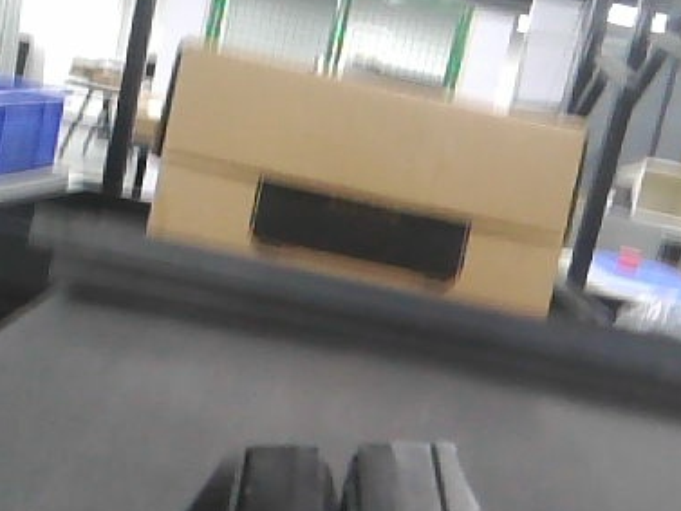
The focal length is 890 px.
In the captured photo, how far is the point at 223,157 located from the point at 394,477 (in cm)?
87.2

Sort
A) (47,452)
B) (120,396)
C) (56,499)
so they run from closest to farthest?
(56,499) < (47,452) < (120,396)

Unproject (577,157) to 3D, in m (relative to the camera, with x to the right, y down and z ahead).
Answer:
(0.266, -0.110, 1.008)

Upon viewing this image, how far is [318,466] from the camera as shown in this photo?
0.341 ft

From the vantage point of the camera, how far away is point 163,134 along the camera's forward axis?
1077 millimetres

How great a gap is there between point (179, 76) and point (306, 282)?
266mm

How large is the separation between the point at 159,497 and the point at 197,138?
485mm

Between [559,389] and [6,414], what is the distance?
59.4 centimetres

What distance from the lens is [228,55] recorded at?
0.961 metres

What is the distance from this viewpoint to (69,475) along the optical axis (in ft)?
1.816

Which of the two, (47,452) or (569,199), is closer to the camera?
(47,452)

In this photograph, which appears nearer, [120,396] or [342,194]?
[120,396]

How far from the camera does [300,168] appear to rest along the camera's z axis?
0.956 m

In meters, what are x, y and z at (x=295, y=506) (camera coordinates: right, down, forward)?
(-0.005, 0.026, 0.094)

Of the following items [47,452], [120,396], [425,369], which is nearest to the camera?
[47,452]

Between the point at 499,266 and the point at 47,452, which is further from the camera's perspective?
the point at 499,266

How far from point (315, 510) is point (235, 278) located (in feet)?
2.796

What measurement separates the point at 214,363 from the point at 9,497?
12.60 inches

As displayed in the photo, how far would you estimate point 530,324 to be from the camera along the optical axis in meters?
0.962

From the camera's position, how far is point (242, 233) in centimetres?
96.3

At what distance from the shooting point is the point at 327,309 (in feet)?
3.130

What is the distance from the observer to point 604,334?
0.967 meters

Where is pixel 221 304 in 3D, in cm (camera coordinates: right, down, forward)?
(-12.8, 5.2, 95.2)
